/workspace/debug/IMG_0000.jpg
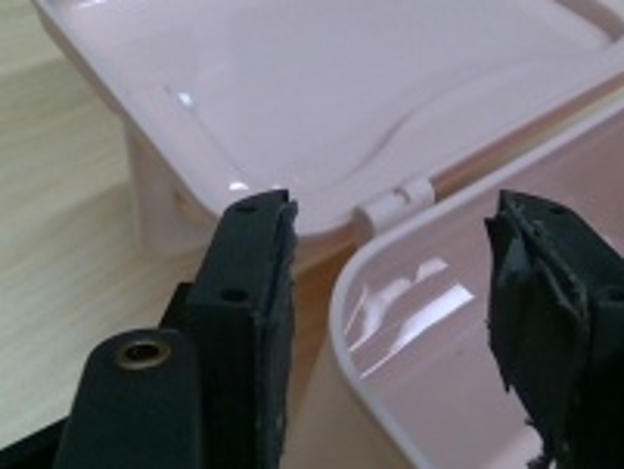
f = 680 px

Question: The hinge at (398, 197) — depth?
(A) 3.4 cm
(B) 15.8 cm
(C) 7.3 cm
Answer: B

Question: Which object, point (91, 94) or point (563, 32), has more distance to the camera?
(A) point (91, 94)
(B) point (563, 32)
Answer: A

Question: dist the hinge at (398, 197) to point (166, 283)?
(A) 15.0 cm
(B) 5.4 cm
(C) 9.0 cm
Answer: A

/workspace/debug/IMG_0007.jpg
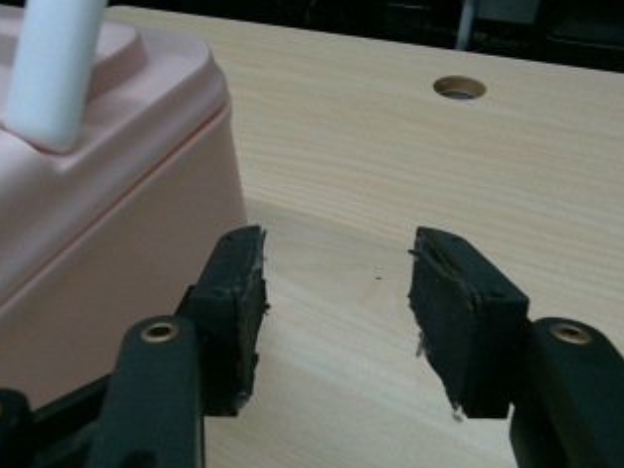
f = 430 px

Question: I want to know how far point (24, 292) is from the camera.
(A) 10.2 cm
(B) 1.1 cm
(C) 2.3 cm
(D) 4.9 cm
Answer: A

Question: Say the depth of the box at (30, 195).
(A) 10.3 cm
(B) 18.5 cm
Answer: A

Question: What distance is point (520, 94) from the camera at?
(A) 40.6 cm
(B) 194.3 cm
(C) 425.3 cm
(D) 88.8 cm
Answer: A

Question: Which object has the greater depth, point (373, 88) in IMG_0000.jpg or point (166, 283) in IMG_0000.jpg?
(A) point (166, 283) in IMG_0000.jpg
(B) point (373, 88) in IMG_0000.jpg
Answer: A

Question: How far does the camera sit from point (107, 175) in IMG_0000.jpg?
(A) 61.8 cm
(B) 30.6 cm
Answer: B

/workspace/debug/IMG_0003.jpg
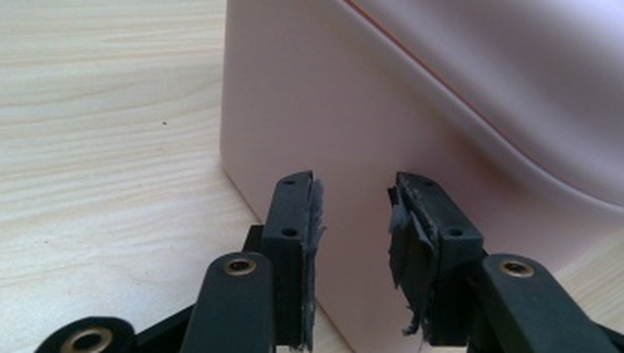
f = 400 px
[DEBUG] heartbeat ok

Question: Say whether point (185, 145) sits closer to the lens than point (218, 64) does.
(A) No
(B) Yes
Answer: B

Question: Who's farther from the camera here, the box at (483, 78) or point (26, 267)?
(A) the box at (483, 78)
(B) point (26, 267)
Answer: B

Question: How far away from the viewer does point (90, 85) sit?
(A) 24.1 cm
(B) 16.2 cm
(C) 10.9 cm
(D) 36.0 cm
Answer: A

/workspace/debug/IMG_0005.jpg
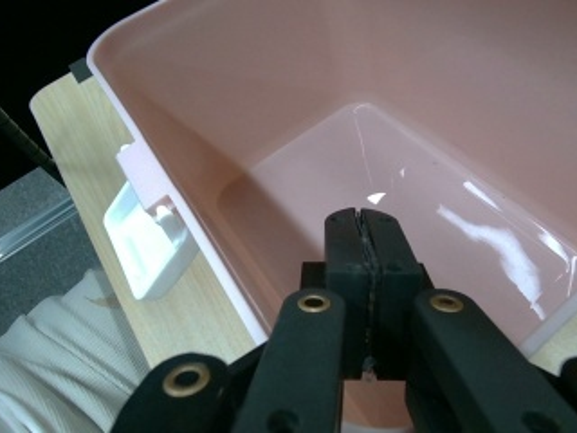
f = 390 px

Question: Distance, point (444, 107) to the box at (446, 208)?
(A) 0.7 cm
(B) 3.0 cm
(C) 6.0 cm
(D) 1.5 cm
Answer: C

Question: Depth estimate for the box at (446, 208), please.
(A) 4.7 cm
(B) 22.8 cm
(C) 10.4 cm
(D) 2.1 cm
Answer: B

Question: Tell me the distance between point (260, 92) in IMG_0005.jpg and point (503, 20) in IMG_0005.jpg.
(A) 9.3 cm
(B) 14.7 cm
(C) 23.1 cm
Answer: B

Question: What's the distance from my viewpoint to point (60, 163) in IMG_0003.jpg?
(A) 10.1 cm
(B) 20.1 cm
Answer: B

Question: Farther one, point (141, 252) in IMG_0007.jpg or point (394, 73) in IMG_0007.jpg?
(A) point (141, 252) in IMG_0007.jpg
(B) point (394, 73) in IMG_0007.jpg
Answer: B

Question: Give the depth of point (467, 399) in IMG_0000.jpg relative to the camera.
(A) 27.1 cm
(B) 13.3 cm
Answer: A

